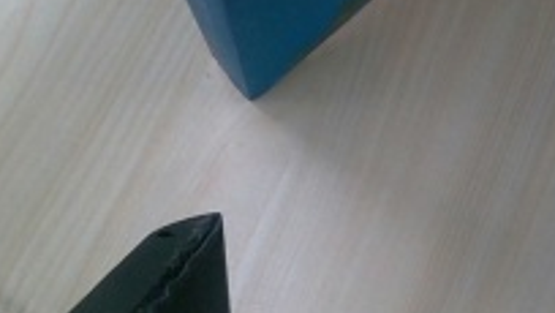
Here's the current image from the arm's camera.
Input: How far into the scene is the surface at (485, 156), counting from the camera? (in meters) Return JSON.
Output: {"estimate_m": 0.240}
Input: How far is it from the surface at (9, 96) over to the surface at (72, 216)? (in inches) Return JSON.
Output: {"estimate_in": 2.5}
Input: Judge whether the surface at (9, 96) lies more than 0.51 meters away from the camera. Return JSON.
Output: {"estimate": false}
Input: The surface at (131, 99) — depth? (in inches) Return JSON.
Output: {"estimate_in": 10.8}
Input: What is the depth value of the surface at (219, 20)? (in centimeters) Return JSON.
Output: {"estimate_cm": 20.0}
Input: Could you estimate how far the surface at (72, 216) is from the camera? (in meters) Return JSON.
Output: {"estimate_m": 0.264}
